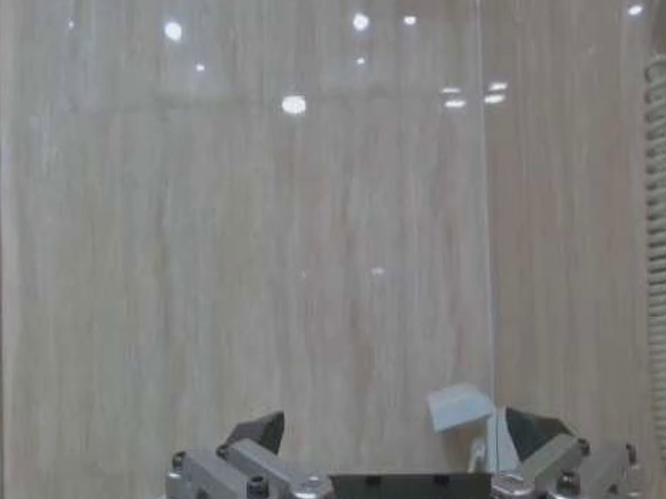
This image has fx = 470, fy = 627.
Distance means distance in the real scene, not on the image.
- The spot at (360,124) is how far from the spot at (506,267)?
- About 0.389 metres
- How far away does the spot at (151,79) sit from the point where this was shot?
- About 1.062 metres
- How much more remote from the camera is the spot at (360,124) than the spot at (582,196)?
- About 0.460 metres
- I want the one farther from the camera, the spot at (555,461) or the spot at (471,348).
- The spot at (471,348)
